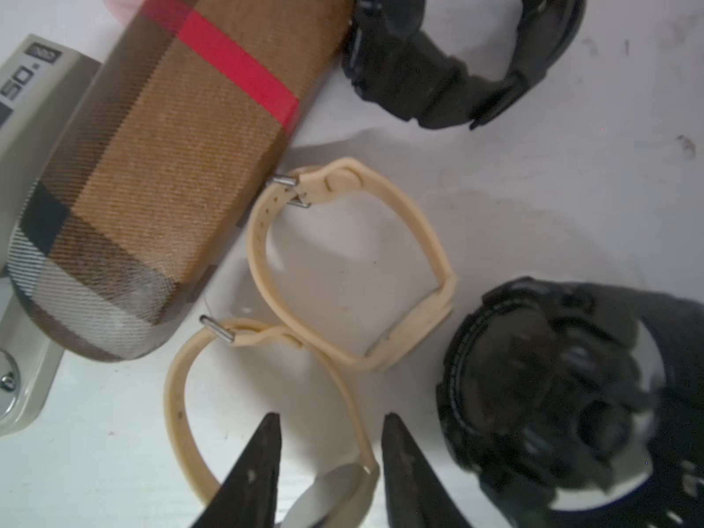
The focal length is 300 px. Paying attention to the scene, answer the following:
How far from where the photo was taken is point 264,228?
112 millimetres

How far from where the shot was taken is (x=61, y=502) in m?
0.117

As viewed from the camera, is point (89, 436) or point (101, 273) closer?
point (101, 273)

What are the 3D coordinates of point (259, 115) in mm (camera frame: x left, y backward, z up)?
(30, -92, 44)

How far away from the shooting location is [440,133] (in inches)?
4.71

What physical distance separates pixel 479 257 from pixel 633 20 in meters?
0.101

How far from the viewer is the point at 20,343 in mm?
110

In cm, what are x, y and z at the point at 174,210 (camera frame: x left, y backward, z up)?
(5.6, -8.9, 1.6)

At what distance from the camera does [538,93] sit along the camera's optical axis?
11.9 cm

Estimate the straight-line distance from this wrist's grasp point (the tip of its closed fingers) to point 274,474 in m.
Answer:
0.020

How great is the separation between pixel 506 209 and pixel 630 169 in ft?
0.146

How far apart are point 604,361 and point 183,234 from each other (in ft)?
0.370

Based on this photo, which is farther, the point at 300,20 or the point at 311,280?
the point at 311,280

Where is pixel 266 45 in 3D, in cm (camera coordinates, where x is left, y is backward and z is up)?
(2.7, -9.0, 6.3)

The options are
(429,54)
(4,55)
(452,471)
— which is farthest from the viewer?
(4,55)

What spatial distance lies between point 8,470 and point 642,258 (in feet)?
0.883

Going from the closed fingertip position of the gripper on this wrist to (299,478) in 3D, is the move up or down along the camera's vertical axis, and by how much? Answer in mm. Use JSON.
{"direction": "down", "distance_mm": 27}

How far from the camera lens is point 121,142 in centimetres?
8.5

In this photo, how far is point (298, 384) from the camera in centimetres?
11.6

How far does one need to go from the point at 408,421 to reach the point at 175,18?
0.147m

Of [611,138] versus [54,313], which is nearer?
[54,313]

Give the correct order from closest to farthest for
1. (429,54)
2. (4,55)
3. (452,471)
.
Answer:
(429,54)
(452,471)
(4,55)

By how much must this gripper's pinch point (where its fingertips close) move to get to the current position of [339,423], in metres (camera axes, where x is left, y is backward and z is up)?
(-0.002, -0.019, -0.007)

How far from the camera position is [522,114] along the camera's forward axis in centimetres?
11.9

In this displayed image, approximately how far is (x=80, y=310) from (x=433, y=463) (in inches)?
5.17

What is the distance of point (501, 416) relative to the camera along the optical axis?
74mm

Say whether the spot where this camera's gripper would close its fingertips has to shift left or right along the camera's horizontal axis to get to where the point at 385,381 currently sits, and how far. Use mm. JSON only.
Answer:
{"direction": "right", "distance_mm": 20}
